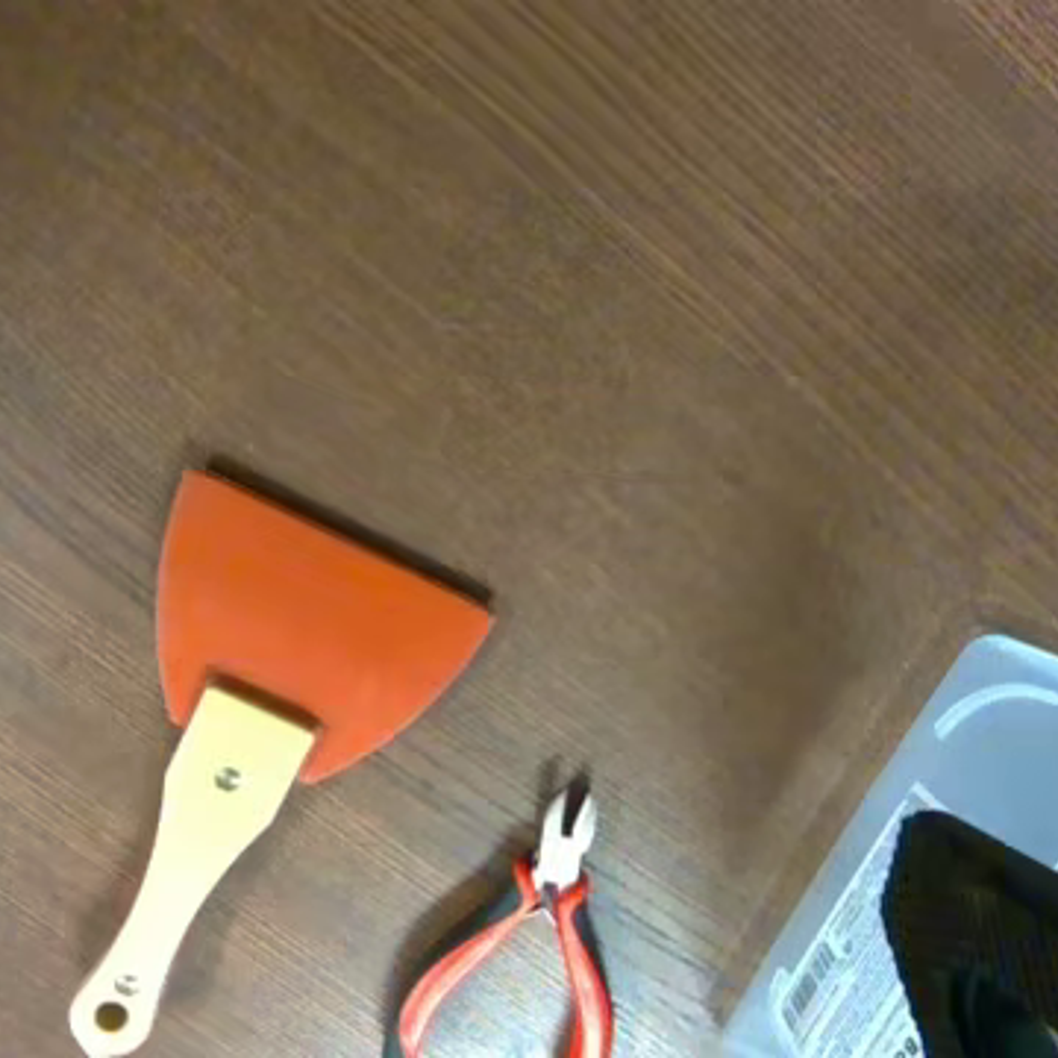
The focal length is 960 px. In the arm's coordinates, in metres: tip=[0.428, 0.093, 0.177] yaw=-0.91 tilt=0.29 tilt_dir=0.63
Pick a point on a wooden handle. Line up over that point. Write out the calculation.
Wooden handle: pixel (242, 750)
Spot straight below the gripper: (435, 540)
Error right in the image: about -0.055 m
Error up in the image: about -0.060 m
Image right, in the arm's axes = (cos(yaw), sin(yaw)) = (cos(-0.91), sin(-0.91)) = (0.614, -0.790)
Image up, in the arm's axes = (-sin(yaw), cos(yaw)) = (0.790, 0.614)
Move = error right * image right + error up * image up = -0.055 * (0.614, -0.790) + (-0.060) * (0.790, 0.614) = (-0.081, 0.007) m
Target = tip + move = (0.428, 0.093) + (-0.081, 0.007) = (0.347, 0.100) m
Length of the move = sqrt((-0.081)^2 + 0.007^2) = 0.081 m
Lined up already (within 0.02 m)? 0.081 >= 0.02, so no
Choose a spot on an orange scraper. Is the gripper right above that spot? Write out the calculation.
Orange scraper: pixel (318, 642)
Spot straight below the gripper: (435, 540)
Error right in the image: about -0.034 m
Error up in the image: about -0.029 m
Image right, in the arm's axes = (cos(yaw), sin(yaw)) = (cos(-0.91), sin(-0.91)) = (0.614, -0.790)
Image up, in the arm's axes = (-sin(yaw), cos(yaw)) = (0.790, 0.614)
Move = error right * image right + error up * image up = -0.034 * (0.614, -0.790) + (-0.029) * (0.790, 0.614) = (-0.044, 0.009) m
Target = tip + move = (0.428, 0.093) + (-0.044, 0.009) = (0.384, 0.102) m
Length of the move = sqrt((-0.044)^2 + 0.009^2) = 0.045 m
Lined up (within 0.02 m)? 0.045 >= 0.02, so no
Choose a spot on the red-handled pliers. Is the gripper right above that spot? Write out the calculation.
Red-handled pliers: pixel (548, 877)
Spot straight below the gripper: (435, 540)
Error right in the image: about 0.034 m
Error up in the image: about -0.104 m
Image right, in the arm's axes = (cos(yaw), sin(yaw)) = (cos(-0.91), sin(-0.91)) = (0.614, -0.790)
Image up, in the arm's axes = (-sin(yaw), cos(yaw)) = (0.790, 0.614)
Move = error right * image right + error up * image up = 0.034 * (0.614, -0.790) + (-0.104) * (0.790, 0.614) = (-0.061, -0.091) m
Target = tip + move = (0.428, 0.093) + (-0.061, -0.091) = (0.367, 0.002) m
Length of the move = sqrt((-0.061)^2 + (-0.091)^2) = 0.110 m
Lined up (within 0.02 m)? 0.110 >= 0.02, so no
